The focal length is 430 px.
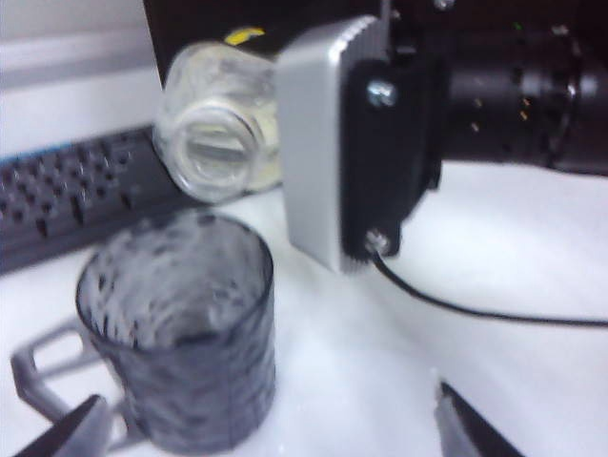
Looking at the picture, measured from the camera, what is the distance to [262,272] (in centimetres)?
19.3

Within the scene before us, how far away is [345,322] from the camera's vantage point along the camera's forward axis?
0.898ft

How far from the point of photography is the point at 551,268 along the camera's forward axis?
31.1cm

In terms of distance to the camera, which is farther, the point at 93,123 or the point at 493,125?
the point at 93,123

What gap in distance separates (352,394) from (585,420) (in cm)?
12.4

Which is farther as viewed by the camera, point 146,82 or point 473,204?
point 146,82

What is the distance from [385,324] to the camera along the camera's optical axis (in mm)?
273

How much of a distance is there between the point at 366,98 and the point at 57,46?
0.357 m

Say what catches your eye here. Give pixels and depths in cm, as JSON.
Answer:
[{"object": "keyboard", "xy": [65, 191], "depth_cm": 33.8}]

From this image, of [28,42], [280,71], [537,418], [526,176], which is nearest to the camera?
[280,71]

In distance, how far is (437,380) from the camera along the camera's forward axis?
244 mm

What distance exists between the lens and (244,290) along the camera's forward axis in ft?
0.738

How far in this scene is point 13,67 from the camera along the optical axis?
0.356 metres

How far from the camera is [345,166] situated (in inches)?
4.67

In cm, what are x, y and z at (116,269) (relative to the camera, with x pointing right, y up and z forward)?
(-8.4, -1.8, 19.6)

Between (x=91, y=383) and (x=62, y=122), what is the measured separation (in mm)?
253

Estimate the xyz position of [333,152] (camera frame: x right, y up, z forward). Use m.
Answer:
(0.008, 0.020, 0.116)

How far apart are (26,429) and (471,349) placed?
0.811 feet
